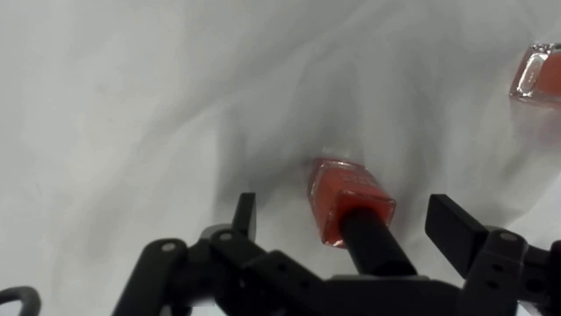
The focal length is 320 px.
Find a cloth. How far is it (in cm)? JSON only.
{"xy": [176, 99], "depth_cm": 16.2}
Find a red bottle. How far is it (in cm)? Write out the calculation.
Location: (343, 187)
Edge pixels: (312, 208), (380, 187)
Size in the image = √((380 - 312)² + (208 - 187)²) = 71 px
Actual size ≈ 3.4 cm
Depth = focal length · actual size / size in the image = 320 · 3.4 / 71 = 15.3 cm
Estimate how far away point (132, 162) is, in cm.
17.0
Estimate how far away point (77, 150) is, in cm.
16.8
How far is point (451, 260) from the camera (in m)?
0.137
